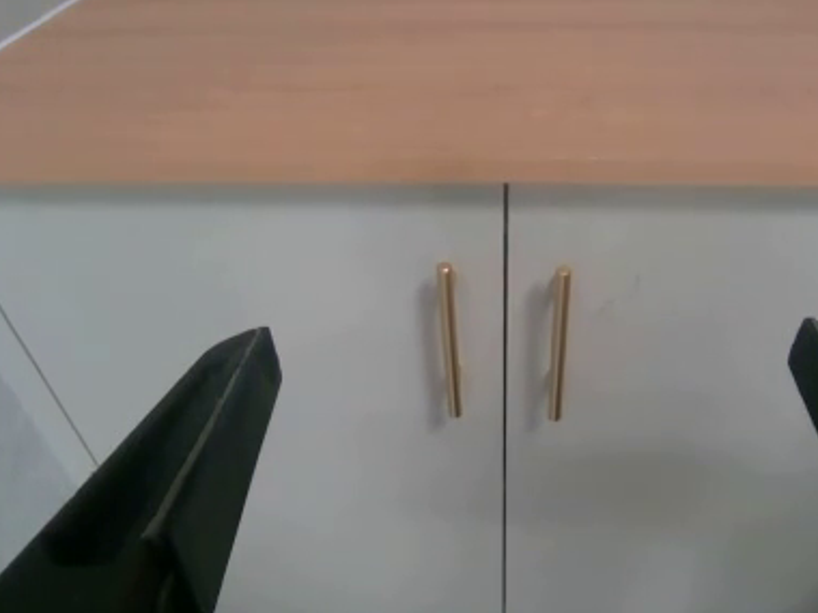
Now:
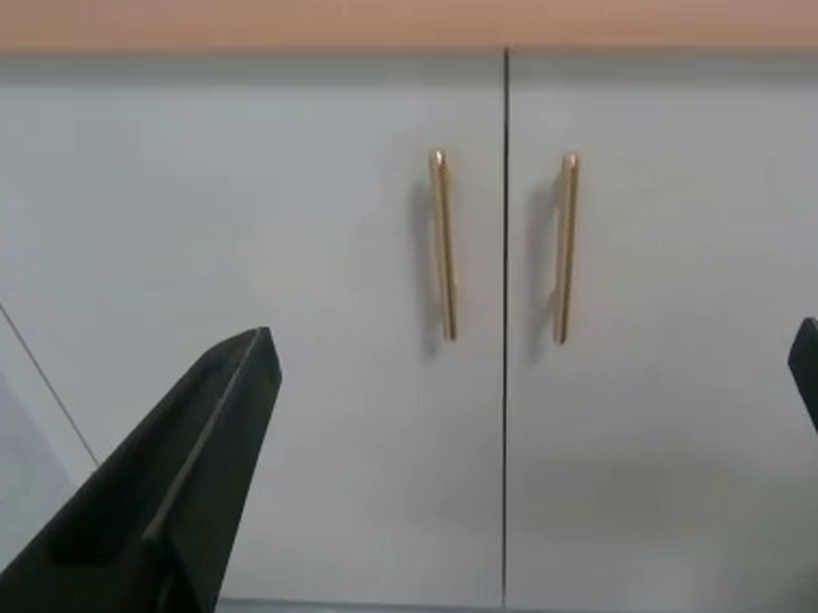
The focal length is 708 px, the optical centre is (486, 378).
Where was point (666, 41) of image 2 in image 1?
[646, 177]
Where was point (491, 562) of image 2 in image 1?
[493, 599]
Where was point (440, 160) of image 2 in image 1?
[446, 271]
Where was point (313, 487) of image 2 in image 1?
[326, 533]
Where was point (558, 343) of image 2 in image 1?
[553, 419]
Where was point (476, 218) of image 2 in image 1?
[479, 313]
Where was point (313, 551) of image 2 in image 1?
[325, 589]
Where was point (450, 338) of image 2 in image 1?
[455, 414]
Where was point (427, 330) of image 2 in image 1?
[432, 403]
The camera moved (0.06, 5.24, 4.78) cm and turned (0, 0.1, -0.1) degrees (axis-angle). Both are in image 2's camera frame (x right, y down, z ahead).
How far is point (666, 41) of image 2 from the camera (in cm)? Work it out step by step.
In image 1: (646, 177)
Lens distortion: small
With the camera's turn undone = (646, 177) rotated by (0, -0.1, 0.1) degrees = (645, 177)
Parallax in y = 177 - 41 = 136 px
Pixels from centre = 177 - 378 = -201 px
Depth = (focal length × move down - pixels from centre × move ahead) / parallax = (708 × 5.24 - (-201) × 4.78) / 136 = (3709.92 - (-960.78)) / 136 = 4670.7 / 136 = 34.3 cm
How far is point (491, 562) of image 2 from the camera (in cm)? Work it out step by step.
In image 1: (493, 599)
Lens distortion: small
With the camera's turn undone = (493, 599) rotated by (0, -0.1, 0.1) degrees = (491, 599)
Parallax in y = 599 - 562 = 37 px
Pixels from centre = 599 - 378 = 221 px
Depth = (focal length × move down - pixels from centre × move ahead) / parallax = (708 × 5.24 - 221 × 4.78) / 37 = (3709.92 - 1056.38) / 37 = 2653.54 / 37 = 71.7 cm
